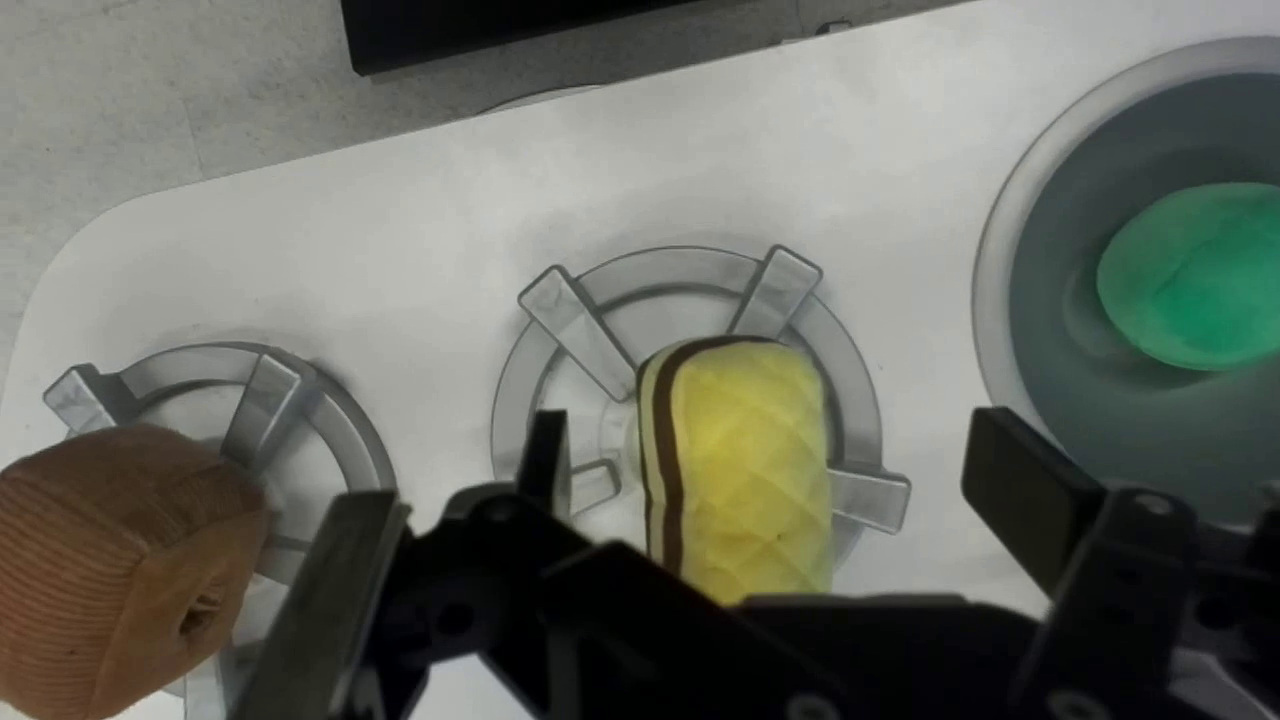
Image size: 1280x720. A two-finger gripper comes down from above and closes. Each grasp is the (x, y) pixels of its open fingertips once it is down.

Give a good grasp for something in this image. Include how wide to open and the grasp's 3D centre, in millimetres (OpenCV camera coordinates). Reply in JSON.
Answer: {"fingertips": [[942, 299], [1039, 298]], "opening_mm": 30, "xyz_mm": [114, -21, 239]}

